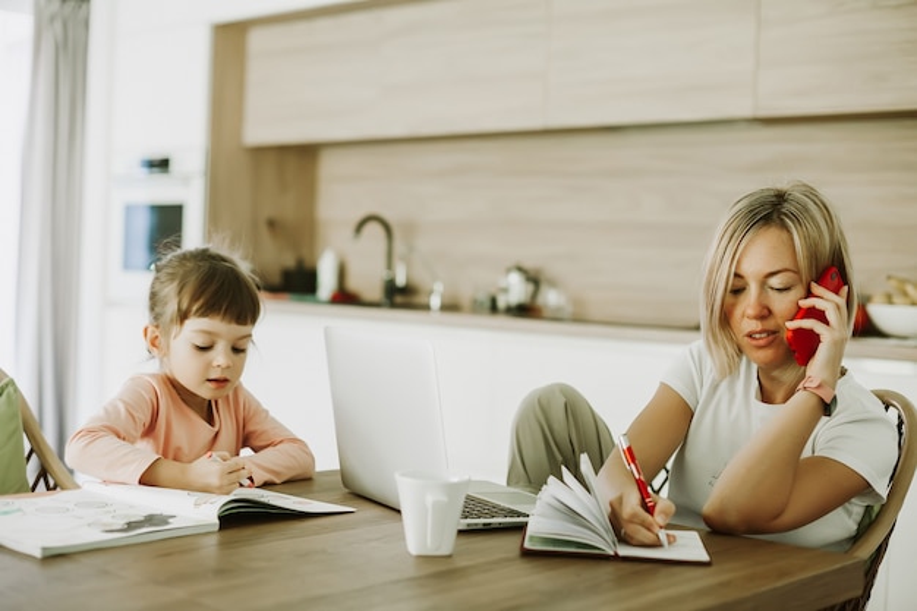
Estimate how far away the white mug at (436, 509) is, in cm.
131.1
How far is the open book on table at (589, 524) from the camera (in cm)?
140.8
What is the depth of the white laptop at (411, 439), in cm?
160.8
